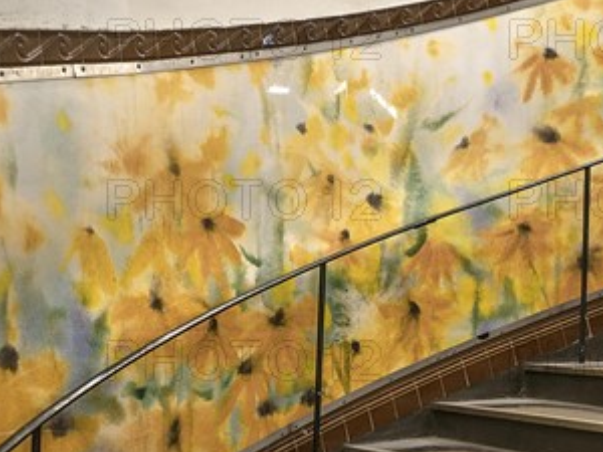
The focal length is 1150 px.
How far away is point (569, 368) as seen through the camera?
4.42 metres

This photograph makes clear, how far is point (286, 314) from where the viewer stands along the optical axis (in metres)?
4.38

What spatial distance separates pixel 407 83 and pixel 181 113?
3.58 ft

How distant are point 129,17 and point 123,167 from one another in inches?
20.6

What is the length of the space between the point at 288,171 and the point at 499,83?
3.54ft

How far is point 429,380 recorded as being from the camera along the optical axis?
15.5 feet

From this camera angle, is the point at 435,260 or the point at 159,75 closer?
the point at 159,75

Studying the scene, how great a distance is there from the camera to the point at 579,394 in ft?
14.4

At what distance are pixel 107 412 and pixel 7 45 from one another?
1.23 metres

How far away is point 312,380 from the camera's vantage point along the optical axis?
4490 millimetres

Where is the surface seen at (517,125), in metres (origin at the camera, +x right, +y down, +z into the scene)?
(0.92, -0.43, 4.90)

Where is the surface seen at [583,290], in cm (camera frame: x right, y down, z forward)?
(118, 27, 479)

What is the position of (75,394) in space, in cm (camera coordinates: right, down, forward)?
(-69, 52, 350)

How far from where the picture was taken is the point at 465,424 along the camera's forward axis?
438 cm

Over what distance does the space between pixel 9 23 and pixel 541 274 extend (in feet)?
8.27

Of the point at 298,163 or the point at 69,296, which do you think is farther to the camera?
the point at 298,163

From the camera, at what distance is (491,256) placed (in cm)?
489

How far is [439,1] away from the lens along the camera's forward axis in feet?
15.8

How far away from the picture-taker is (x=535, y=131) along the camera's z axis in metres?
4.91

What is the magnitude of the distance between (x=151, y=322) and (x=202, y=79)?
2.96ft
